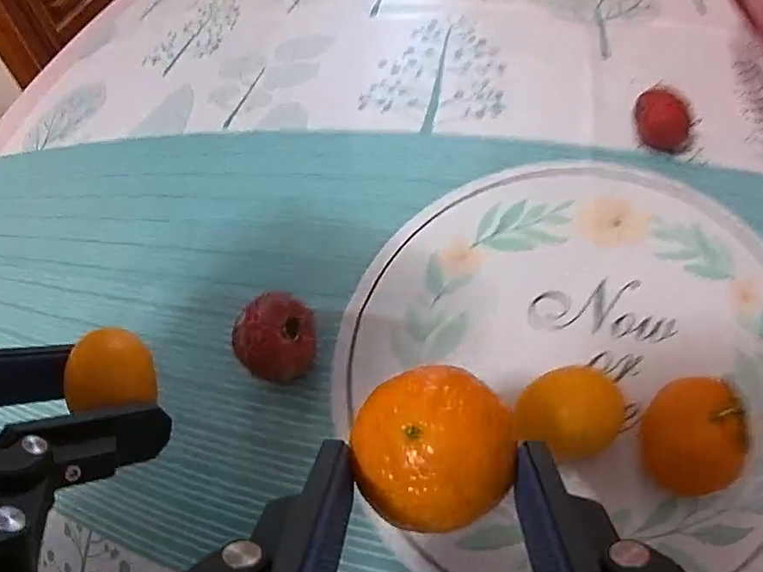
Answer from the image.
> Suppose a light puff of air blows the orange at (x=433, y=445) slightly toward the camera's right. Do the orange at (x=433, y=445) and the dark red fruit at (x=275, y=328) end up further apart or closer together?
further apart
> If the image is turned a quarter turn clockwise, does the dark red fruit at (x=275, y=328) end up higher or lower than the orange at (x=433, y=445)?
higher
